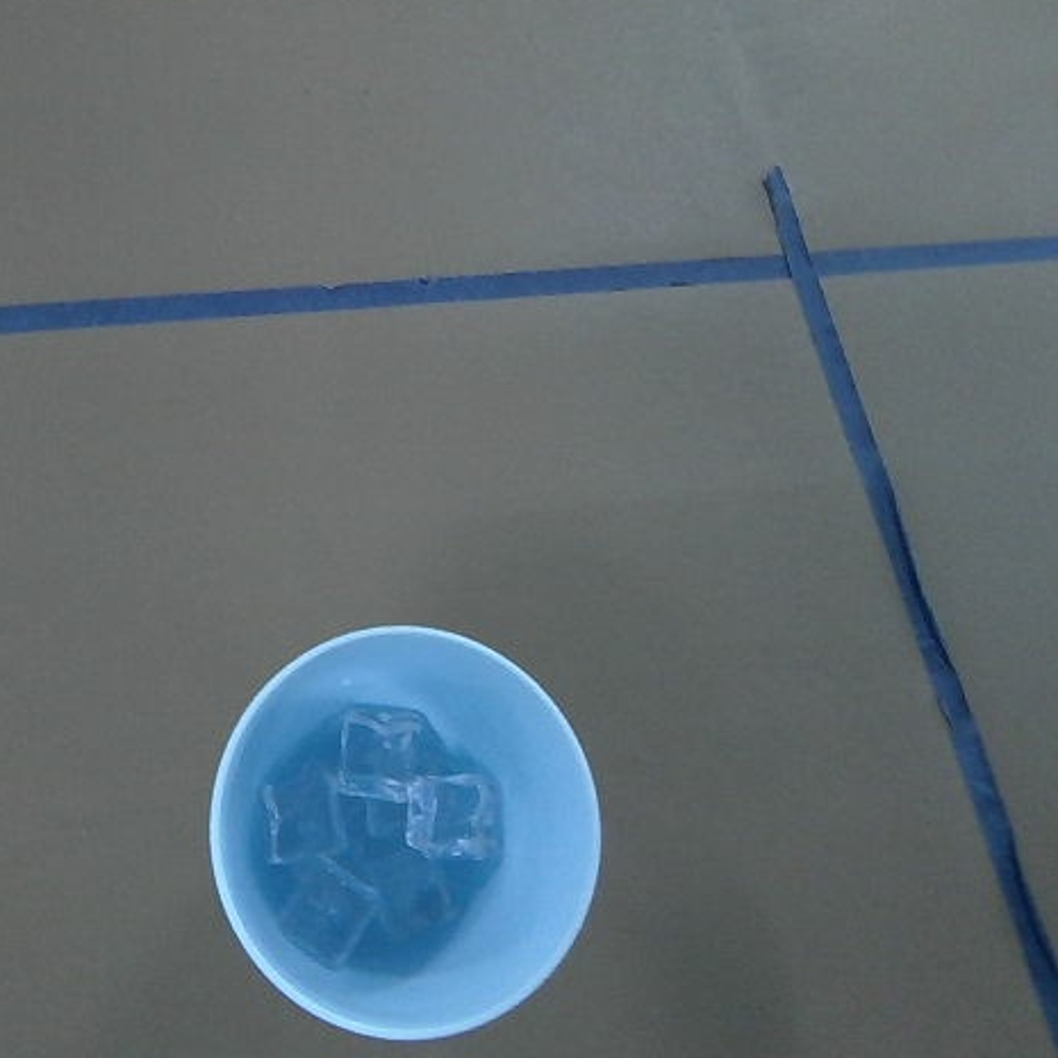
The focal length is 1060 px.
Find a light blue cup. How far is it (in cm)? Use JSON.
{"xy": [490, 711], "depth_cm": 24.2}
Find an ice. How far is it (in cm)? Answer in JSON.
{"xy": [449, 808], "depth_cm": 26.3}
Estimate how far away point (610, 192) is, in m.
0.374
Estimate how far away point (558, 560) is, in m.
0.322
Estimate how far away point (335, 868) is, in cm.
25.9
